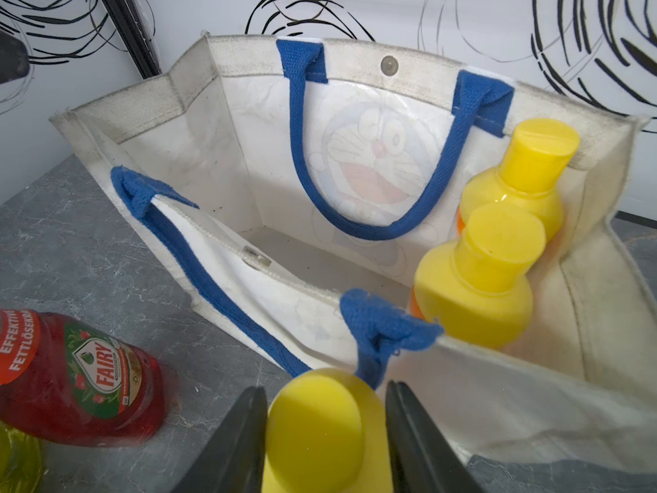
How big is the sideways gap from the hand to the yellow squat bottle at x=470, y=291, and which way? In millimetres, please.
right 63
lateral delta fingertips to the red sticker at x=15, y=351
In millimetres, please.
left 190
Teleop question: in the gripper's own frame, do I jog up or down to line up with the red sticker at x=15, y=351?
down
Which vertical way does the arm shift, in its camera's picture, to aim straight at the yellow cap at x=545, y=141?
up
